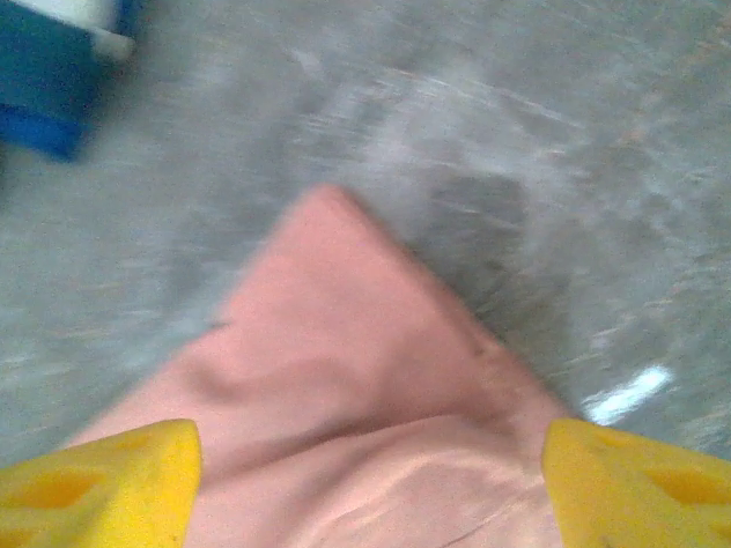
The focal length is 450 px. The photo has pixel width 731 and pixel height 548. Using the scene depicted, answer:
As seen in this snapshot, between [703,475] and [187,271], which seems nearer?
[703,475]

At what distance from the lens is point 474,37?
0.136m

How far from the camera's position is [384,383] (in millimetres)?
157

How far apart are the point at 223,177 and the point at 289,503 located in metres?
0.120

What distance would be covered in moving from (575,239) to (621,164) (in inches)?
1.00

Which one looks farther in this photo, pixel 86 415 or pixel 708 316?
pixel 86 415

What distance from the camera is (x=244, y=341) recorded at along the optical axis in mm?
168

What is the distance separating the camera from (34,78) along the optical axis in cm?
13.7

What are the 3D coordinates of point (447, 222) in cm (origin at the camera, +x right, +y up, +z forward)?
(2.6, 1.7, 14.6)

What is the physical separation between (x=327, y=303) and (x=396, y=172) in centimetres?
5.0

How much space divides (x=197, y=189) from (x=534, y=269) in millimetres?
121

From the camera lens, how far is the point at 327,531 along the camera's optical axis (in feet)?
0.520

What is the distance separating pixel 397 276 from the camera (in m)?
0.151

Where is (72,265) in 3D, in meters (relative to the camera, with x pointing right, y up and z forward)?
(-0.118, 0.003, 0.182)

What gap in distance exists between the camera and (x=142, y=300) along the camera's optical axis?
17.6 cm

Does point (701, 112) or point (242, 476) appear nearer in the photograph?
point (701, 112)

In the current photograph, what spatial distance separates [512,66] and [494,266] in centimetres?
6.1

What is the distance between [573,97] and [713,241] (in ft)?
0.192

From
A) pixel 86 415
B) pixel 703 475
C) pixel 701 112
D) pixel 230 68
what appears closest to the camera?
pixel 703 475

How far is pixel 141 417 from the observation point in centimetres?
18.1

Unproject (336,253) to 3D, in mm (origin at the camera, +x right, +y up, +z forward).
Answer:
(-10, 7, 155)

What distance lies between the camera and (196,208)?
0.166 m

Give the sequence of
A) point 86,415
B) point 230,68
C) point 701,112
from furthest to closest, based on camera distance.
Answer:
point 86,415
point 230,68
point 701,112
